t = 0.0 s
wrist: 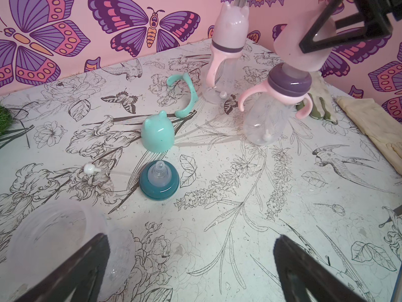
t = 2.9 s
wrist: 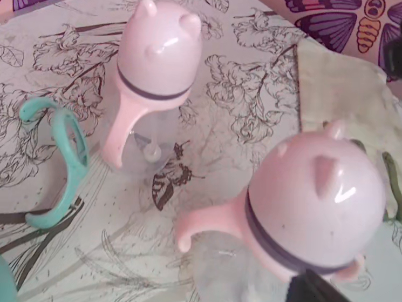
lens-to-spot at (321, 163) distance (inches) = 8.9
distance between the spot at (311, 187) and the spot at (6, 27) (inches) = 17.1
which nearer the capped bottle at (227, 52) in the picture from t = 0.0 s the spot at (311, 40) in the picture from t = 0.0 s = spot at (311, 40) in the picture from t = 0.0 s
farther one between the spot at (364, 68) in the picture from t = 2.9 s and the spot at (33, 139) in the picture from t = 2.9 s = spot at (364, 68) in the picture from t = 2.9 s
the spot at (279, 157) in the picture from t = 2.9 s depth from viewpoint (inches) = 9.5
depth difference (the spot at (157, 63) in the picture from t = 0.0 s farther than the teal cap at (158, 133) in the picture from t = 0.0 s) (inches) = 8.2
